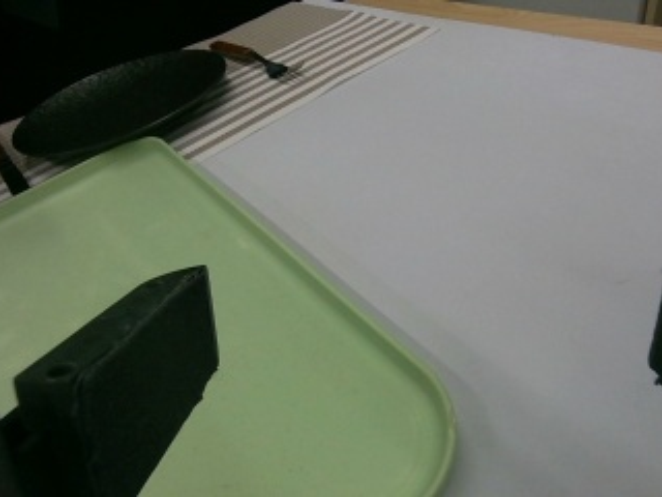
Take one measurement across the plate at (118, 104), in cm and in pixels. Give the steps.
Actual size ≈ 20.3 cm
Edge pixels: (12, 142), (223, 68)
Size in pixels = √((223 - 12)² + (142 - 68)²) = 224 px
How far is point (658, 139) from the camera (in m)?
0.27
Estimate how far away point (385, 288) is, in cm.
22.6
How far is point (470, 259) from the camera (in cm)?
23.0
